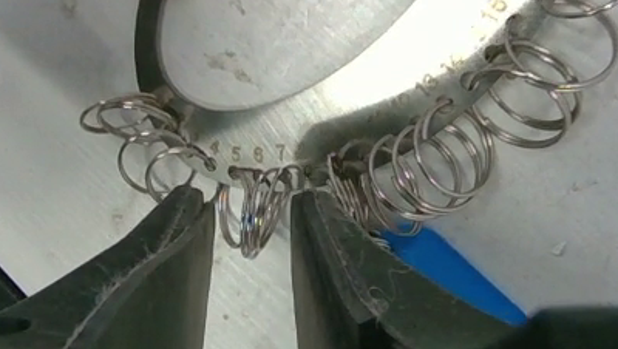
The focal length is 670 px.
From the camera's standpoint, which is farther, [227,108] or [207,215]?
[227,108]

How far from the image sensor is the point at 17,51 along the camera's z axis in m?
0.214

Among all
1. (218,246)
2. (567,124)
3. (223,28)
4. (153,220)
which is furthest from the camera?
(218,246)

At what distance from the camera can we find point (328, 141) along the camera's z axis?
17.5 cm

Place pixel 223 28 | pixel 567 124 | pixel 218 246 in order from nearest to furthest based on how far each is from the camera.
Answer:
1. pixel 567 124
2. pixel 223 28
3. pixel 218 246

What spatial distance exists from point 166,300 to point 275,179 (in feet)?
0.310

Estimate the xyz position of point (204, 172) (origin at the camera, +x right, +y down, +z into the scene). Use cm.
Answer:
(-3.0, -0.1, 19.3)

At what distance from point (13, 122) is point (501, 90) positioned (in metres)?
0.161

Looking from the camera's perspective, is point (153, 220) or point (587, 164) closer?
point (153, 220)

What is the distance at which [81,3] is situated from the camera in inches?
7.77

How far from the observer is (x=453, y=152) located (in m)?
0.164

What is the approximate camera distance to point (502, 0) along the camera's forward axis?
0.146 meters

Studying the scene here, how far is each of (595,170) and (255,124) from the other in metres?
0.085

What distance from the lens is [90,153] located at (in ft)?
0.703

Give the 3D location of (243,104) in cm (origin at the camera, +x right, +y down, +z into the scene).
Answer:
(-1.8, -2.0, 18.5)

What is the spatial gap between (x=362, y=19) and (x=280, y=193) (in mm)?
53

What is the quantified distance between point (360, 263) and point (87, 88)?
0.459 feet

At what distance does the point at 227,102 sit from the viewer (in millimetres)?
187

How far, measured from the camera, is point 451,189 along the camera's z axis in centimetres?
16.7

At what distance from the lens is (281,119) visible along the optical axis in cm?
17.9

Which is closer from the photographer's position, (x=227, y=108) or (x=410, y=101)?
(x=410, y=101)

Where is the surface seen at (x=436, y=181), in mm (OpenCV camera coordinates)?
(31, 1, 166)

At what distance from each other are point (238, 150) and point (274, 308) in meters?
0.049
